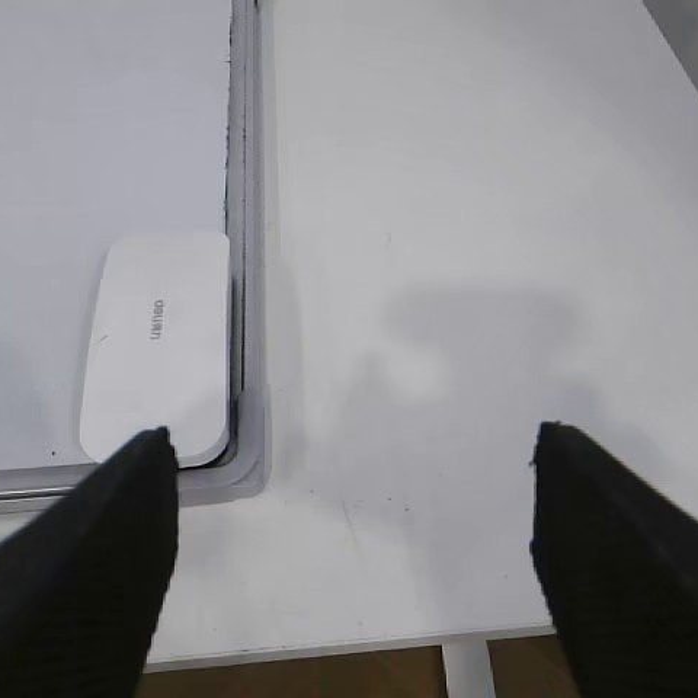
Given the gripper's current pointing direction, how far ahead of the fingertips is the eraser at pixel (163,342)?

Roughly 0.190 meters.

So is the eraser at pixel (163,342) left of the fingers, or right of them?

Left.

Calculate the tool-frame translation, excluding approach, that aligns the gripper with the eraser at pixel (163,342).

0.081 meters left, then 0.067 meters down.

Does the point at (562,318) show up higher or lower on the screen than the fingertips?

Higher.

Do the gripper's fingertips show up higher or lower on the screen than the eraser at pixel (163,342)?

Lower.

